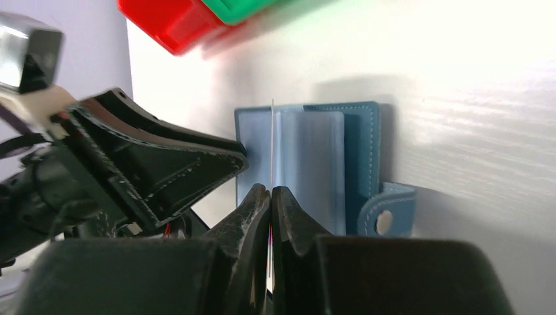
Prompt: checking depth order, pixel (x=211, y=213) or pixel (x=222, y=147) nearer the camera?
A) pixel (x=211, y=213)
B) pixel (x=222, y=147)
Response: B)

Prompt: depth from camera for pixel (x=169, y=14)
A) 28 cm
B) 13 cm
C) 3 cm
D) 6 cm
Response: A)

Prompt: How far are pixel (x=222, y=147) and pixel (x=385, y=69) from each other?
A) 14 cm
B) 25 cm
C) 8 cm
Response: A)

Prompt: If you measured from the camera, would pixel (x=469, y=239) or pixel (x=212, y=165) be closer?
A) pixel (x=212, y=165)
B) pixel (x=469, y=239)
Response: B)

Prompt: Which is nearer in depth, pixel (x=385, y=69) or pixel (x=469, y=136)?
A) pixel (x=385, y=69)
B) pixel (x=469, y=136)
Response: B)

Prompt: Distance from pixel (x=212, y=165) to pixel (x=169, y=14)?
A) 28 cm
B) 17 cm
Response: B)

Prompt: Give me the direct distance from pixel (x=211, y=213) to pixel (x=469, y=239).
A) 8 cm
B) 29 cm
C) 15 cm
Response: B)

